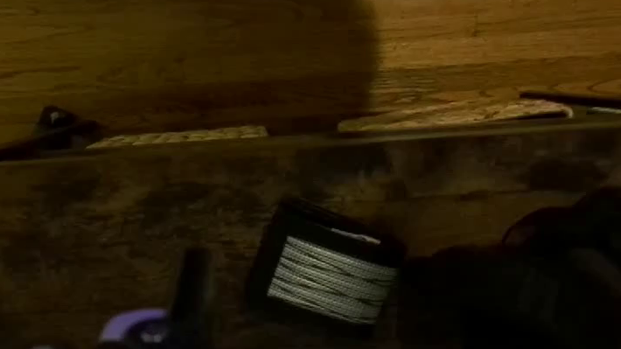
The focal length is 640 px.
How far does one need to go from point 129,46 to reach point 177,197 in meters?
0.898

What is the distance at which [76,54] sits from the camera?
132.7cm

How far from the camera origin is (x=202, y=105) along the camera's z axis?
1.369 metres

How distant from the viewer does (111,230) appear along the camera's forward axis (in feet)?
1.729

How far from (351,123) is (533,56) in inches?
16.33

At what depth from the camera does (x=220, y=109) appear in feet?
4.513

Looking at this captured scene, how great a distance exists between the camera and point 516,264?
18.65 inches

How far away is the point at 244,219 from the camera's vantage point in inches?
21.08

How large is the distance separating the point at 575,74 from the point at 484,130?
99.7cm

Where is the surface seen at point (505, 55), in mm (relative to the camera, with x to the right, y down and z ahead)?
(411, -251, 1420)

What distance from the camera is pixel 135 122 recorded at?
1.361 m

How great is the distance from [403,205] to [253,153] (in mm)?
134

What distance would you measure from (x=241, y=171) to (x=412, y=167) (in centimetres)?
14.2

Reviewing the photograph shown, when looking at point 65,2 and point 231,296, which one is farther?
point 65,2

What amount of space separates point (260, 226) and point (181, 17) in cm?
90.9

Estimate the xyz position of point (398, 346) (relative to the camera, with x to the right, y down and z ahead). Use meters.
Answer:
(0.077, 0.153, 0.564)

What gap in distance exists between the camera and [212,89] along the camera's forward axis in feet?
4.486

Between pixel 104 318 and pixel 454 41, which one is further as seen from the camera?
pixel 454 41

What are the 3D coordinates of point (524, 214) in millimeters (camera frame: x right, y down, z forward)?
(181, 35, 558)

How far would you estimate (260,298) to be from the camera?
1.762 ft

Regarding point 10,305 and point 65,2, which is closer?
point 10,305
